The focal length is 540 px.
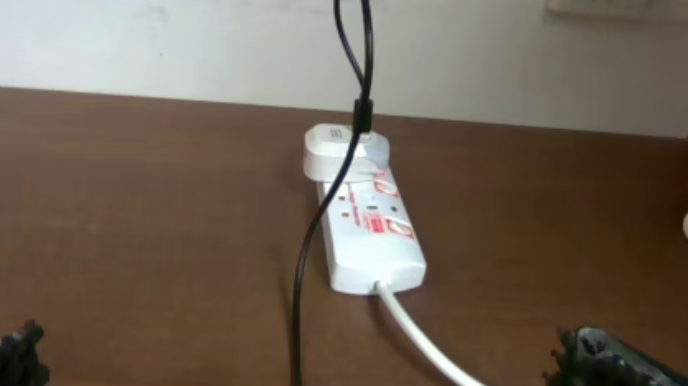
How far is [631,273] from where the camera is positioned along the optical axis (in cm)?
44.1

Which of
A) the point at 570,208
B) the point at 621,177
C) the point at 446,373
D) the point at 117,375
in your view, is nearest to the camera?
the point at 117,375

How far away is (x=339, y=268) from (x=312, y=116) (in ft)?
0.94

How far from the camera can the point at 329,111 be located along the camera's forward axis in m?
0.63

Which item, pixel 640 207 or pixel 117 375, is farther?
pixel 640 207

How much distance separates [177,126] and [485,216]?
12.39 inches

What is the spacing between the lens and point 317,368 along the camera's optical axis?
309 mm

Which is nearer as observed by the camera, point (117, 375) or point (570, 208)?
point (117, 375)

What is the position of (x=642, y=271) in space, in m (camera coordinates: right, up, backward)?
(0.234, -0.061, -0.444)

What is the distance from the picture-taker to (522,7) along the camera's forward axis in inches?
23.48

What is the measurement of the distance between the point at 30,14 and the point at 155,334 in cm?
41.0

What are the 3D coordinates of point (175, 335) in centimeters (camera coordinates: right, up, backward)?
(-9.9, -8.4, -31.1)

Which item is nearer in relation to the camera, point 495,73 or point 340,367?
point 340,367

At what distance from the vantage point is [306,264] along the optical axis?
0.38m

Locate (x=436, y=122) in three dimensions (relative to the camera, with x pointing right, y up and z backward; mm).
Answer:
(108, 84, -644)

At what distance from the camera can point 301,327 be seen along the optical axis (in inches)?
13.15

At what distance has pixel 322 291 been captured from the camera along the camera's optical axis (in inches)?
14.37

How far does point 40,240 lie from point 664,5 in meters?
0.66

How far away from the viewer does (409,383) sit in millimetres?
311

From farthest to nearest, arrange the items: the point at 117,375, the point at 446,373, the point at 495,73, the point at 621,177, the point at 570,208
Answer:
the point at 495,73
the point at 621,177
the point at 570,208
the point at 446,373
the point at 117,375

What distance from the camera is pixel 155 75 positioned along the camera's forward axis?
1.907 feet

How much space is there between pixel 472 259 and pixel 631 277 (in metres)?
0.12

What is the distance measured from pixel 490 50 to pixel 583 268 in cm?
28.8
